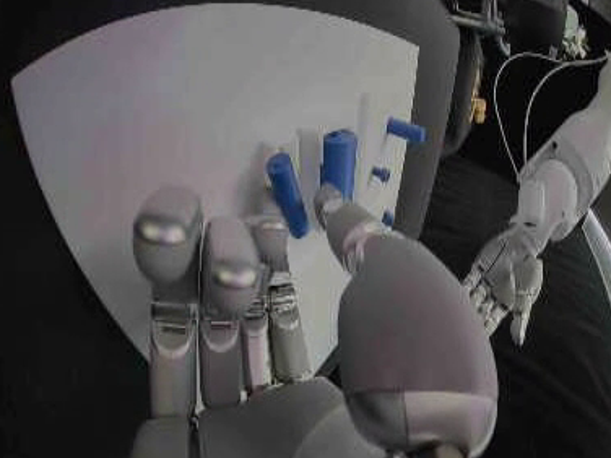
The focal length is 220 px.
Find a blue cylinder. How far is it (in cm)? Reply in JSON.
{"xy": [281, 172], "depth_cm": 11.6}
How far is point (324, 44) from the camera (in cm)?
12.3
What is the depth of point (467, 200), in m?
1.581
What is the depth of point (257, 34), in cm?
9.2
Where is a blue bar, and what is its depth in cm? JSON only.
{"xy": [408, 132], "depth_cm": 20.1}
